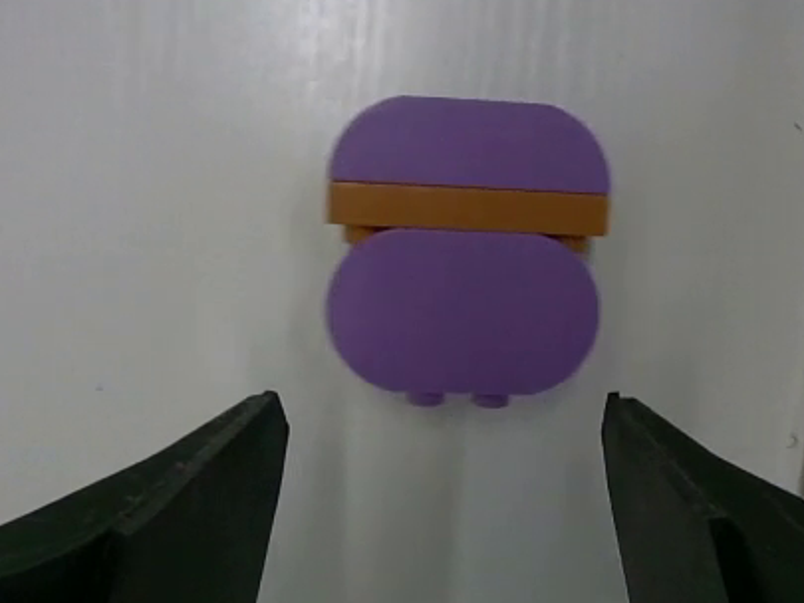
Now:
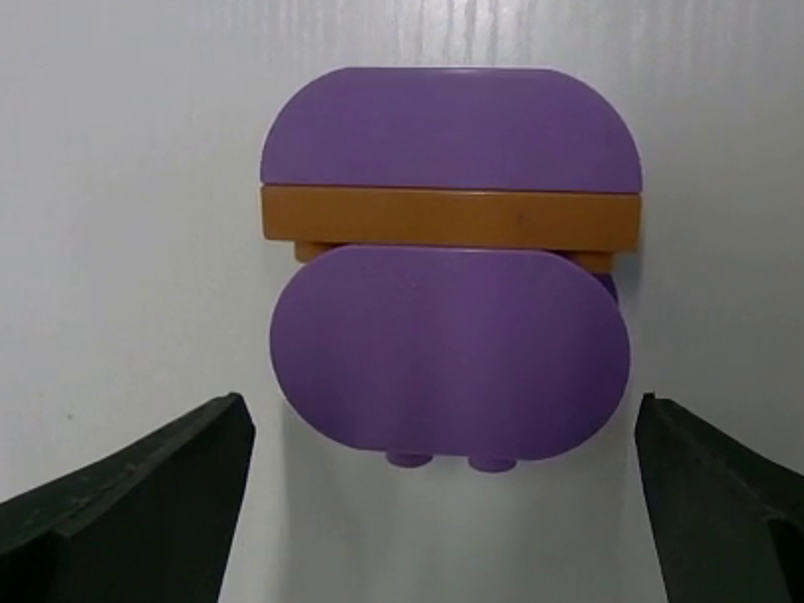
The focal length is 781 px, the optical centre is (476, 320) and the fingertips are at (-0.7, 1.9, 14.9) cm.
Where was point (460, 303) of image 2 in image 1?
[477, 274]
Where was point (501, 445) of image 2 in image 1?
[501, 383]
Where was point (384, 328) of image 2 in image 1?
[419, 293]
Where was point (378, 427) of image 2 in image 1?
[408, 372]
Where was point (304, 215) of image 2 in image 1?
[364, 205]
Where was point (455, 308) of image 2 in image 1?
[473, 277]
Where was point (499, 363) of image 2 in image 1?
[503, 320]
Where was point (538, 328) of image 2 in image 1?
[534, 292]
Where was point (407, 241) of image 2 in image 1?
[441, 226]
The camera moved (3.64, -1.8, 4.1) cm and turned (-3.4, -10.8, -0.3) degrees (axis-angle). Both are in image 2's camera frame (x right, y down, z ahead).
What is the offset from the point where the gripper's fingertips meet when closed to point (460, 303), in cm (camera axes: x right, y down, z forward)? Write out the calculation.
Match in image 1: (477, 274)
Lens distortion: small
Without the rotation = (477, 274) rotated by (3.4, 10.8, 0.3) degrees = (627, 226)
Disparity in x = 627 − 460 = 167 px
Pixels from centre = 627 − 476 = 151 px
Depth = (focal length × move right − pixels from centre × move ahead) / disparity = (781 × 3.64 − 151 × 4.1) / 167 = (2842.84 − 619.1) / 167 = 2223.74 / 167 = 13.3 cm
Right of the camera = (x − centre x) × depth / focal length = (460 − 476) × 13.3 / 781 = -0.3 cm
Down from the camera = (y − centre y) × depth / focal length = (303 − 320) × 13.3 / 781 = -0.3 cm
From the fingertips = (right, down, depth) − fingertips = (-0.3, -0.3, 13.3) − (-0.7, 1.9, 14.9) = (0.4, -2.2, -1.6) cm
Would the fingertips close on that exact spot? no
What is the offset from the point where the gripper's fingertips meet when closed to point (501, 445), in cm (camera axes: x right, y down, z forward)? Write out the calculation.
Match in image 1: (501, 383)
Lens distortion: small
Without the rotation = (501, 383) rotated by (3.4, 10.8, 0.3) degrees = (651, 338)
Disparity in x = 651 − 501 = 150 px
Pixels from centre = 651 − 476 = 175 px
Depth = (focal length × move right − pixels from centre × move ahead) / disparity = (781 × 3.64 − 175 × 4.1) / 150 = (2842.84 − 717.5) / 150 = 2125.34 / 150 = 14.2 cm
Right of the camera = (x − centre x) × depth / focal length = (501 − 476) × 14.2 / 781 = 0.5 cm
Down from the camera = (y − centre y) × depth / focal length = (445 − 320) × 14.2 / 781 = 2.3 cm
From the fingertips = (right, down, depth) − fingertips = (0.5, 2.3, 14.2) − (-0.7, 1.9, 14.9) = (1.2, 0.4, -0.7) cm
Would the fingertips close on that exact spot? yes
